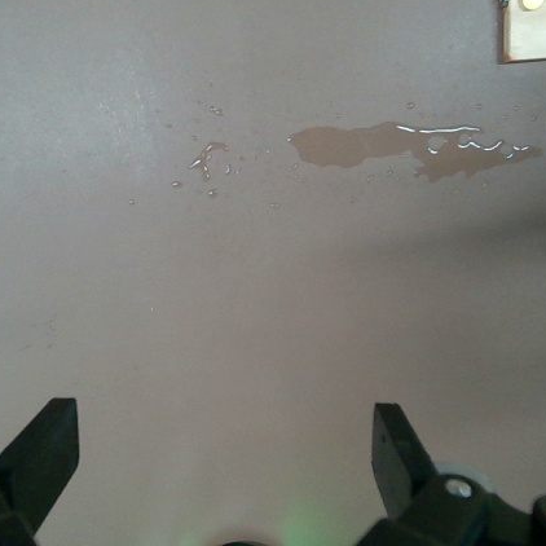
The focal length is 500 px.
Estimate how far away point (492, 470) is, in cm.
66.9
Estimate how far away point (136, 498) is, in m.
0.678
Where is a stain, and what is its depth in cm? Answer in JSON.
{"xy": [448, 152], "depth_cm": 58.1}
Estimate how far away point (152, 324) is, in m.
0.625
